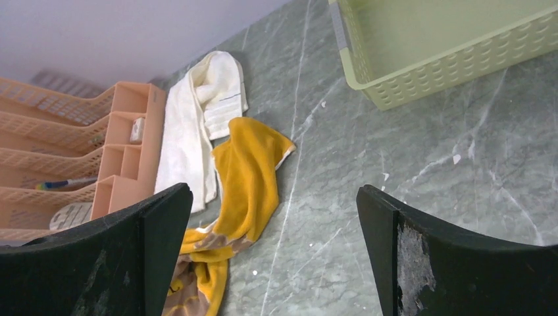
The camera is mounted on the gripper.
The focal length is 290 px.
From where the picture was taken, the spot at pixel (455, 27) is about 14.0 in away.
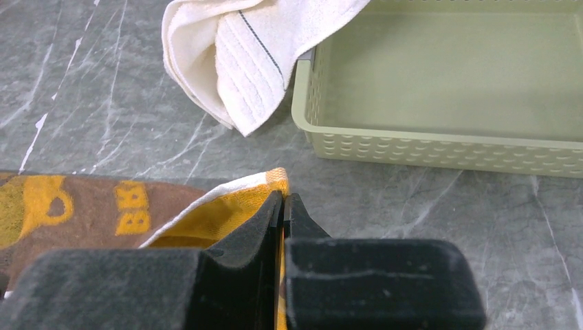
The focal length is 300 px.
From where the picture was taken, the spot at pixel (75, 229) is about 11.8 in away.
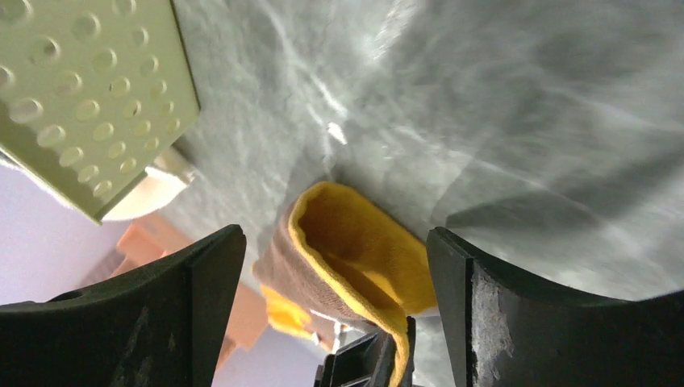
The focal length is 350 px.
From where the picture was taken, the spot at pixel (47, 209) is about 21.9 in away.
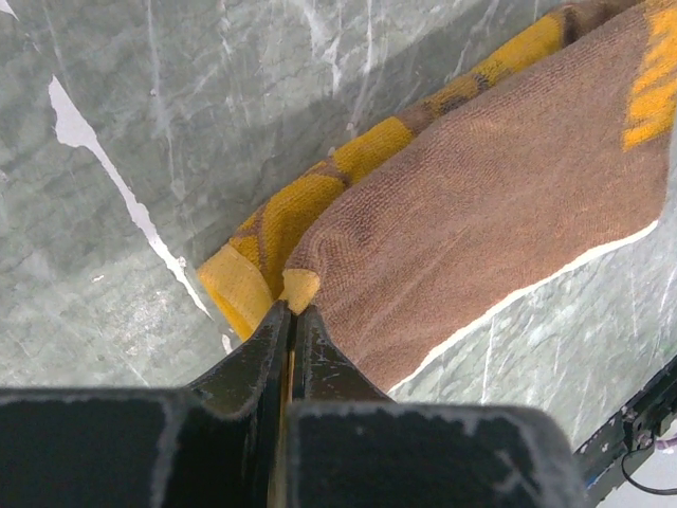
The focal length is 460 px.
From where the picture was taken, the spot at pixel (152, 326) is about 7.0 in away.
